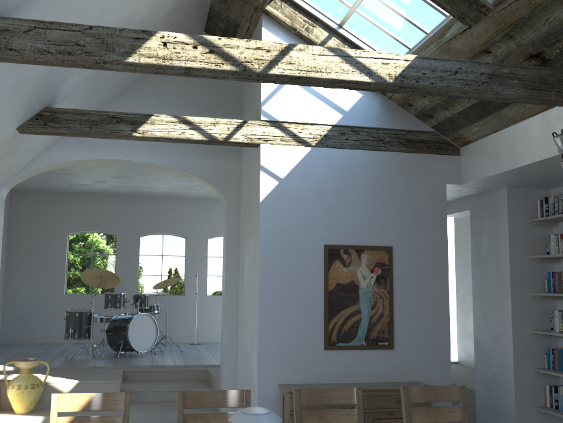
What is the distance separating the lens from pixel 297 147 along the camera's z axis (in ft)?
20.0

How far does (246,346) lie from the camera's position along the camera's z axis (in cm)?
644

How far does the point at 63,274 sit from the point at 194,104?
5.92 m

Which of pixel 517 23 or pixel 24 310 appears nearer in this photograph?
pixel 517 23

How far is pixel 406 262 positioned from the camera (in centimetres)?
622

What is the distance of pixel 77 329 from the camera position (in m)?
9.25

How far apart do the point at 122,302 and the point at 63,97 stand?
15.1 ft

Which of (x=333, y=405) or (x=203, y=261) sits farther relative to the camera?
(x=203, y=261)

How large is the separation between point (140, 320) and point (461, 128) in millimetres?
5926

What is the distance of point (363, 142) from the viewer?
6.30 metres

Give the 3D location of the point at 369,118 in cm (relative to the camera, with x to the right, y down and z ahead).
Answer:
(93, -98, 633)

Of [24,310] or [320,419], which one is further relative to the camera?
[24,310]

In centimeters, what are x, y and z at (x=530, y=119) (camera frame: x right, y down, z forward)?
(222, -82, 536)

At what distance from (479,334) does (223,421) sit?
13.9 ft

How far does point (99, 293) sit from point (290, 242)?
6.96 metres

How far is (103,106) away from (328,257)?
10.5ft

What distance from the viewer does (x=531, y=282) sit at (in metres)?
6.52

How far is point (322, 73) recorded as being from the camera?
414 centimetres

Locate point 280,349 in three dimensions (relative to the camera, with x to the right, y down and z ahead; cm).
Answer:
(-1, 135, 582)

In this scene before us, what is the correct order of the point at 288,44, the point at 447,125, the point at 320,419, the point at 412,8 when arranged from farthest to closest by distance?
1. the point at 447,125
2. the point at 412,8
3. the point at 288,44
4. the point at 320,419

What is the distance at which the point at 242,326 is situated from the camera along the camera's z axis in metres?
6.70

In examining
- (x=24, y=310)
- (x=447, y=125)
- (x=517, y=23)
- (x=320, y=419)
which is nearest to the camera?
(x=320, y=419)

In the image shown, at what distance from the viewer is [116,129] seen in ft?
18.8
